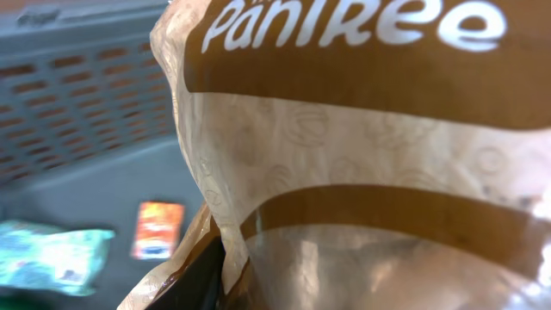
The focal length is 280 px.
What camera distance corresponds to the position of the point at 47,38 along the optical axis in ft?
0.71

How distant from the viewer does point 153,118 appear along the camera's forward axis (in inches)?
15.28

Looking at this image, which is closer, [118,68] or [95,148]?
[118,68]

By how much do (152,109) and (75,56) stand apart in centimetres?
13.1

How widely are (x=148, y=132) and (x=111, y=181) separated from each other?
9.0 cm

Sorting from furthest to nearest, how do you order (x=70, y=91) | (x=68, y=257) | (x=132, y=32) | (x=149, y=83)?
(x=68, y=257), (x=149, y=83), (x=70, y=91), (x=132, y=32)

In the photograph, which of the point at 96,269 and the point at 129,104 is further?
the point at 96,269

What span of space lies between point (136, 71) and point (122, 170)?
18.6 centimetres

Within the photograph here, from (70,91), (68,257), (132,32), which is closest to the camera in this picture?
(132,32)

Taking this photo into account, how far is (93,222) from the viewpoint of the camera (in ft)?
1.26

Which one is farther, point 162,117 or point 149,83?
point 162,117

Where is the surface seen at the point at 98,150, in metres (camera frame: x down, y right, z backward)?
(-0.008, -0.248, -0.389)

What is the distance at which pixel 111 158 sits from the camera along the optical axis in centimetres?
41.4

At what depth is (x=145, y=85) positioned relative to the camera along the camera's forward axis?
0.32 meters

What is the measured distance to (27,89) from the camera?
0.25 meters

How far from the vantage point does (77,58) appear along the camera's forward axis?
0.24 m

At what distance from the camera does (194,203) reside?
439 mm

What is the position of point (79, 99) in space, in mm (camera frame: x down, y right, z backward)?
(-58, -203, -287)

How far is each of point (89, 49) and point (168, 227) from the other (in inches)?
10.23

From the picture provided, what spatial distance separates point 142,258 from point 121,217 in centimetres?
6.6

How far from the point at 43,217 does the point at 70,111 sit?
172 millimetres

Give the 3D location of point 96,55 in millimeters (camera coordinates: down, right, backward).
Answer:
(-90, -162, -250)

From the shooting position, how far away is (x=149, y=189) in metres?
0.42
